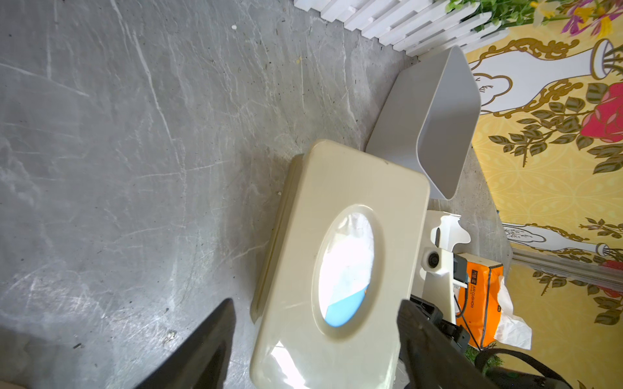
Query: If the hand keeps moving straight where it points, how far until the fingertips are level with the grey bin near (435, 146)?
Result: 12.3 in.
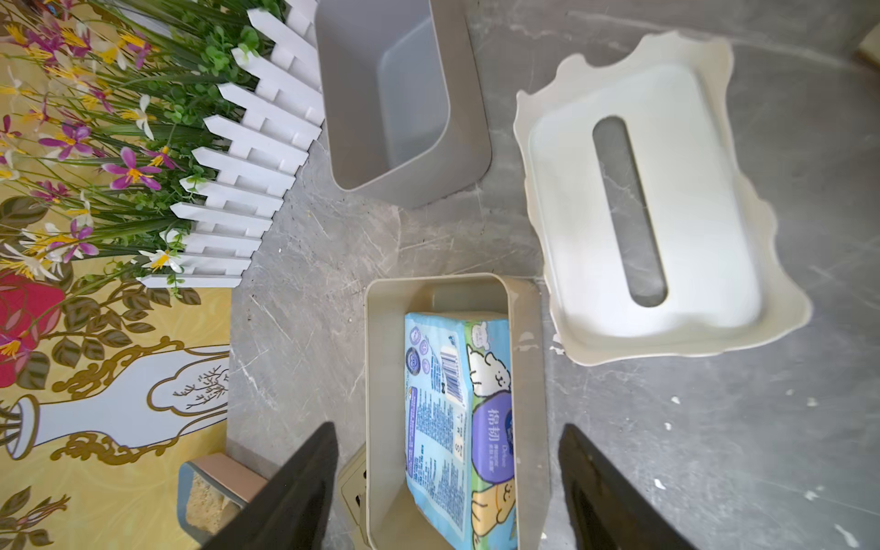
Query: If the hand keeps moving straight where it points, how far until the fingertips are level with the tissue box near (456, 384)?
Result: 3.5 in.
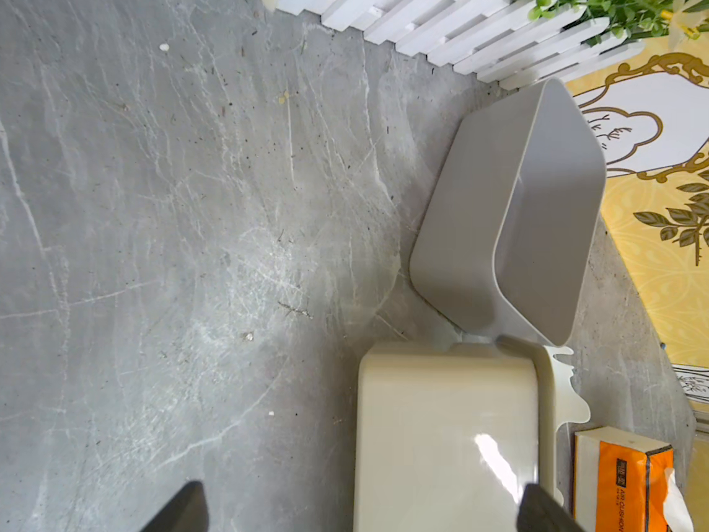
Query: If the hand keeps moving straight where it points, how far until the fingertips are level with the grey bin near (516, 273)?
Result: 11.9 in.
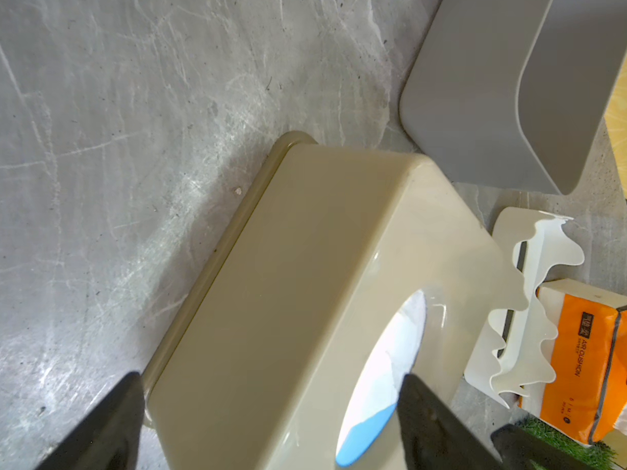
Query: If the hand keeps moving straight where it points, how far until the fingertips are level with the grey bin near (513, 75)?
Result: 5.7 in.
